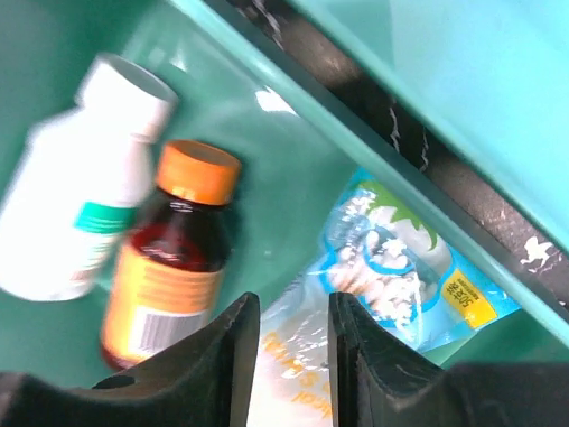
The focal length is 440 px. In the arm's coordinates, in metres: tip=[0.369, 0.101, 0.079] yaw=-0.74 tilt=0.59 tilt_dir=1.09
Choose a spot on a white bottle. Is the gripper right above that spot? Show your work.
White bottle: at (83, 178)
Spot straight below the gripper: (308, 265)
Offset right in the picture ≈ -0.080 m
Offset up in the picture ≈ 0.037 m
Picture right, in the arm's axes = (cos(yaw), sin(yaw)) = (cos(-0.74), sin(-0.74)) = (0.738, -0.674)
Picture up, in the arm's axes = (-sin(yaw), cos(yaw)) = (0.674, 0.738)
Move = offset right × picture right + offset up × picture up = -0.080 × (0.738, -0.674) + 0.037 × (0.674, 0.738) = (-0.034, 0.081) m
Goal = tip + move = (0.369, 0.101) + (-0.034, 0.081) = (0.335, 0.182) m
Length of the move = √((-0.034)² + 0.081²) = 0.088 m
Lined up (within 0.02 m)? 0.088 ≥ 0.02, so no
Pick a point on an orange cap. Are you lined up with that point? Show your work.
Orange cap: at (197, 173)
Spot straight below the gripper: (308, 265)
Offset right in the picture ≈ -0.039 m
Offset up in the picture ≈ 0.039 m
Picture right, in the arm's axes = (cos(yaw), sin(yaw)) = (cos(-0.74), sin(-0.74)) = (0.738, -0.674)
Picture up, in the arm's axes = (-sin(yaw), cos(yaw)) = (0.674, 0.738)
Move = offset right × picture right + offset up × picture up = -0.039 × (0.738, -0.674) + 0.039 × (0.674, 0.738) = (-0.002, 0.055) m
Goal = tip + move = (0.369, 0.101) + (-0.002, 0.055) = (0.367, 0.156) m
Length of the move = √((-0.002)² + 0.055²) = 0.055 m
Lined up (within 0.02 m)? 0.055 ≥ 0.02, so no
